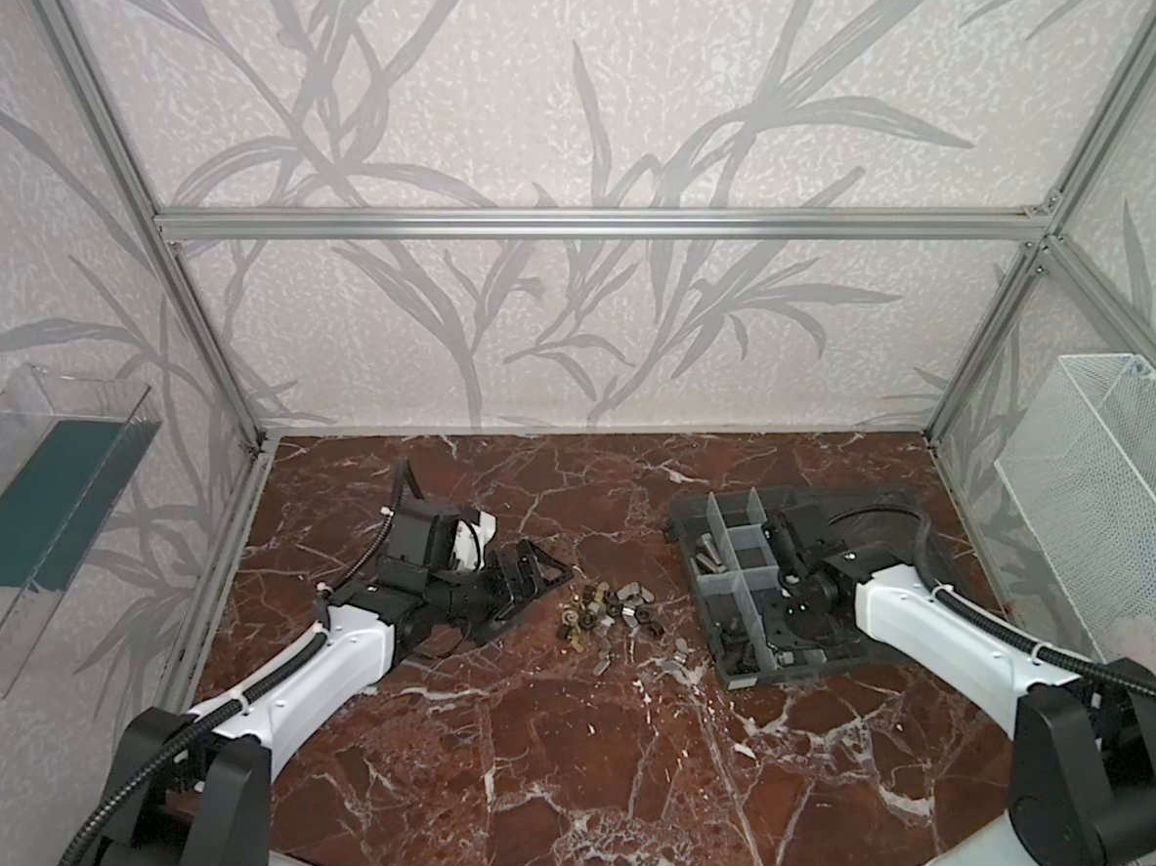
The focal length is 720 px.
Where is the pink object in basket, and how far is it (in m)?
(1133, 639), 0.758 m
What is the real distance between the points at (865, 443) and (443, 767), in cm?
86.3
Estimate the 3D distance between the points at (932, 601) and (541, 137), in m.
0.71
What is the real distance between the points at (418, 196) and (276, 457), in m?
0.52
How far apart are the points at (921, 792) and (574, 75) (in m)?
0.95
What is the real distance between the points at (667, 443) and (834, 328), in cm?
31.9
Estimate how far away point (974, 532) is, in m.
1.17
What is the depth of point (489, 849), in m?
0.82
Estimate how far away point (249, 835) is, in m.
0.45
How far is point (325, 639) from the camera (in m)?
0.57
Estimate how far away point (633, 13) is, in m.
0.80
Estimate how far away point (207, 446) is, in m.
1.16
